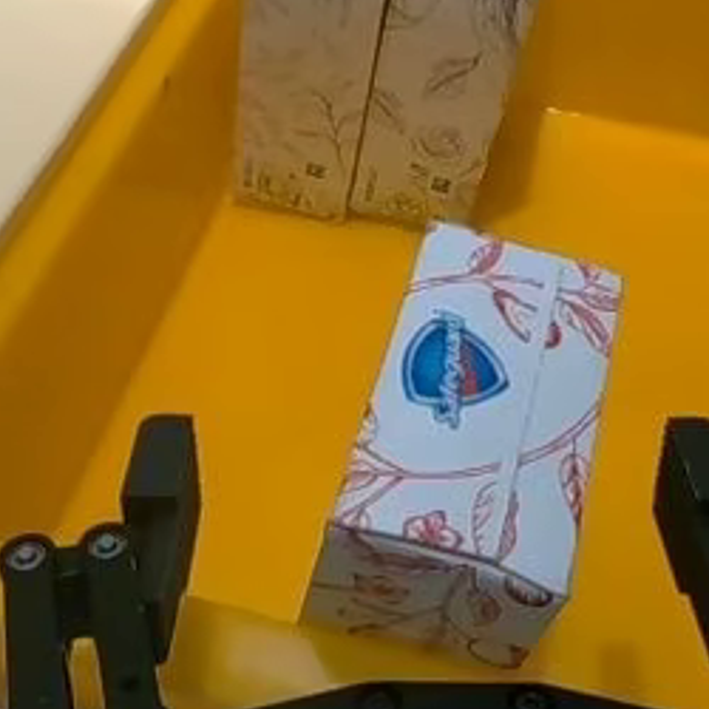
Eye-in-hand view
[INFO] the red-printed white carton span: 2.6 inches
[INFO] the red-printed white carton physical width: 1.3 inches
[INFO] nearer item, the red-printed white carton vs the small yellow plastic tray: the red-printed white carton
